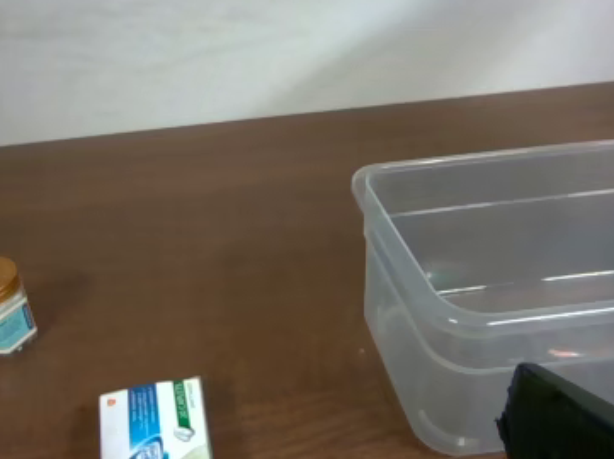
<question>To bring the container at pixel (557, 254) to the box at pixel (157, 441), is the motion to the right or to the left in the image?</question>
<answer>Left.</answer>
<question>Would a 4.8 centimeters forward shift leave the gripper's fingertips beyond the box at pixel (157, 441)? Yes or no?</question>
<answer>No.</answer>
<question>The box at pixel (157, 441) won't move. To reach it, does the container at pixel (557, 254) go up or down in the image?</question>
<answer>Down.</answer>
